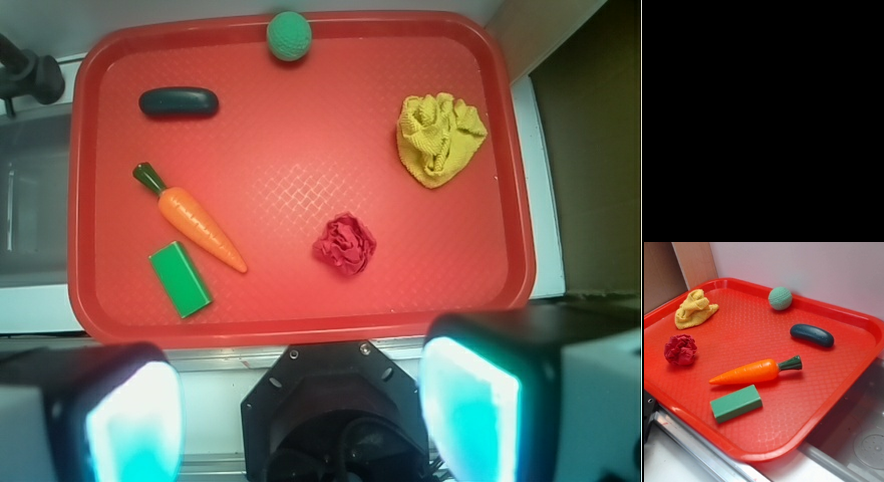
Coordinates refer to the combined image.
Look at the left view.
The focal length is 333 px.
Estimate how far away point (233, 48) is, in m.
0.31
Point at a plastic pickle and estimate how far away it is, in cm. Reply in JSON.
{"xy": [177, 103], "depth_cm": 28.5}
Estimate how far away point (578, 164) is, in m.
0.28
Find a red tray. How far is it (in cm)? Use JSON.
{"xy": [301, 170], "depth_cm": 29.6}
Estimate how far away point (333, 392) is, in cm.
23.5
